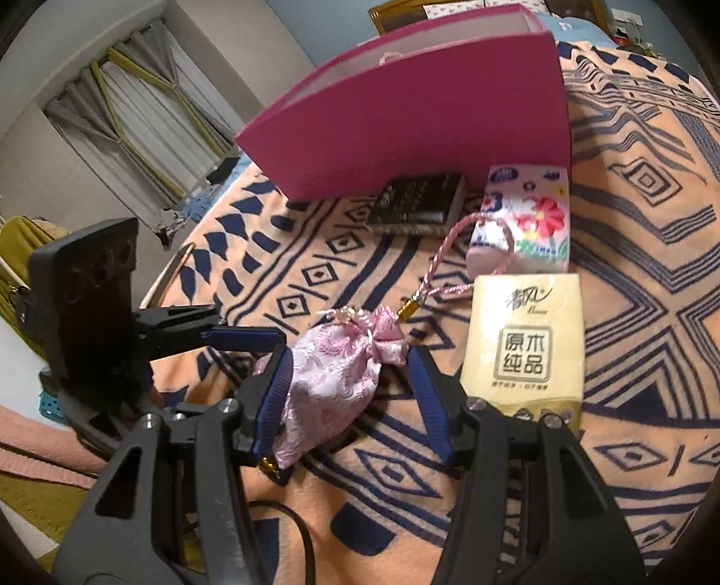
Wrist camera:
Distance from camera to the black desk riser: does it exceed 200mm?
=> I can't see the black desk riser here.
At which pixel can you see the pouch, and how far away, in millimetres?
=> (333, 378), 118mm
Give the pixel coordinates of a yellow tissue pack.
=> (527, 342)
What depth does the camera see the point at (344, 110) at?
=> 164mm
